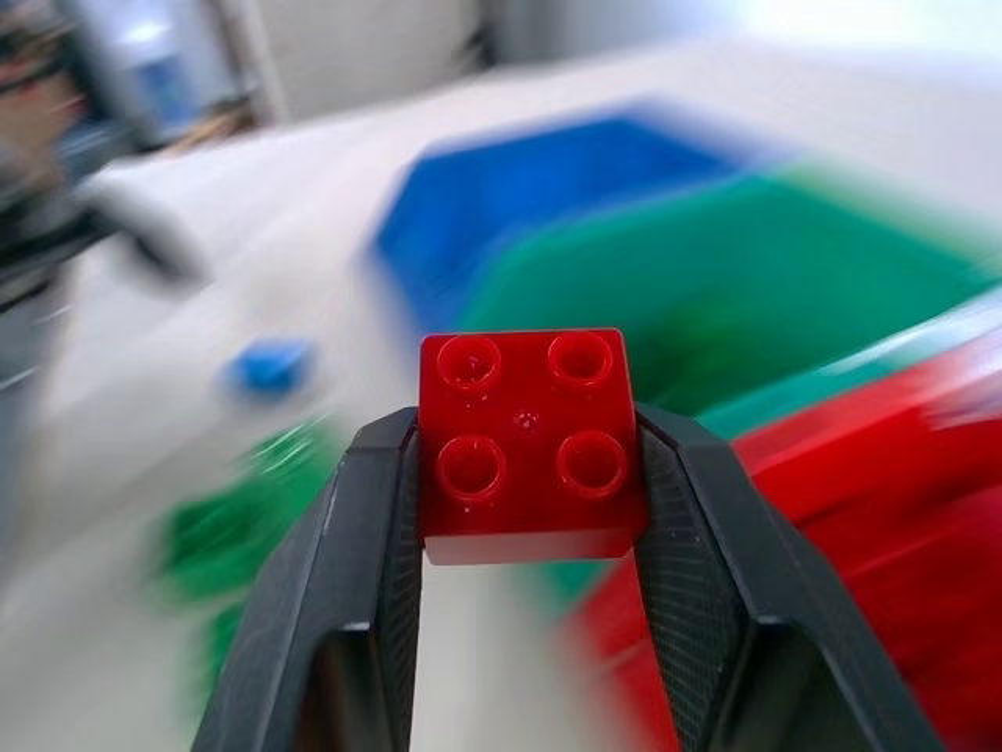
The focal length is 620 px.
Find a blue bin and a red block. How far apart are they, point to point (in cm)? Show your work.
Blue bin: pixel (467, 202), depth: about 33.5 cm
Red block: pixel (526, 422), depth: about 9.0 cm
Gap across the image: about 10.0 cm
Depth gap = 33.5 - 9.0 = 24.5 cm
Distance = sqrt(gap across the image^2 + depth gap^2) = sqrt(10.0^2 + 24.5^2) = 26.5 cm
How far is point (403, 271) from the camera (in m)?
0.299
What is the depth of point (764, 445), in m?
0.140
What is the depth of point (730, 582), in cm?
5.9
